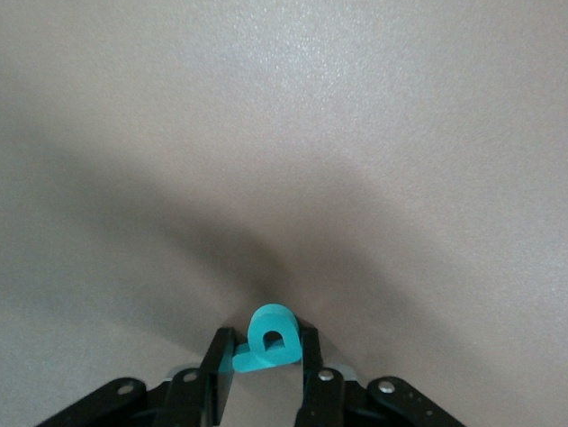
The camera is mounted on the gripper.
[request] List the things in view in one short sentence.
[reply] A black two-fingered gripper and a teal letter-shaped piece are in view over a plain greyish-beige surface.
[request] I want to know how far the teal loop-and-stem letter at (273, 318) is from the camera.
[reply] Depth: 14.1 centimeters.
[request] how far apart pixel (114, 146) and pixel (180, 257)
[reply] The distance is about 5.2 centimeters.
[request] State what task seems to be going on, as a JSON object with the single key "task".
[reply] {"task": "picking up or placing a teal letter-shaped piece"}
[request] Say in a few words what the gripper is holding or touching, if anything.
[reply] a teal letter-shaped piece
[request] How much distance lies between pixel (302, 92) and the teal loop-and-stem letter at (273, 318), point to point?
[reply] Straight line: 9.0 centimeters.
